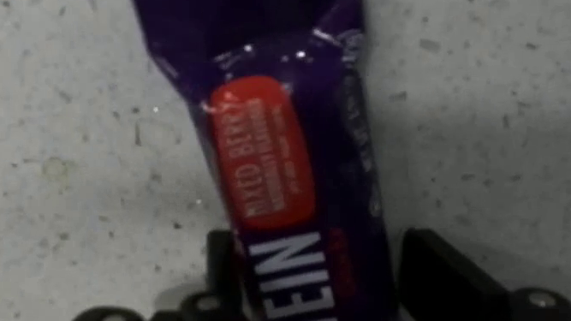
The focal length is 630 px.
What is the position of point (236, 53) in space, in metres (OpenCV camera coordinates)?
(-0.011, -0.023, 0.136)

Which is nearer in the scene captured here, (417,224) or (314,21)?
(314,21)

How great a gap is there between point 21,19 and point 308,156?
7.2 cm

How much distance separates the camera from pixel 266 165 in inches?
5.35

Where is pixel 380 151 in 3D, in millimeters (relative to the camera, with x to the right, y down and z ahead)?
(22, -2, 152)

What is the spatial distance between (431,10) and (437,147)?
1.22 inches

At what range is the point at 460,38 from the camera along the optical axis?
0.146 m

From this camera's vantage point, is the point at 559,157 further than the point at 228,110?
Yes

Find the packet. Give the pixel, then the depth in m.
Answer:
(265,156), 0.136 m

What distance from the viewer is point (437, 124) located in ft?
0.495

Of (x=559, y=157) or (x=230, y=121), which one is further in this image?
(x=559, y=157)

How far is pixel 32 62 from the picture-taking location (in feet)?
0.470

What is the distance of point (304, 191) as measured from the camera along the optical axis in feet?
0.455

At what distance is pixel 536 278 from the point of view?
0.163 m

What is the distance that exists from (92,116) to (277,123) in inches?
1.83

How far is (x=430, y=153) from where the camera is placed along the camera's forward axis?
153 millimetres

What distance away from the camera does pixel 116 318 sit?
0.374 feet
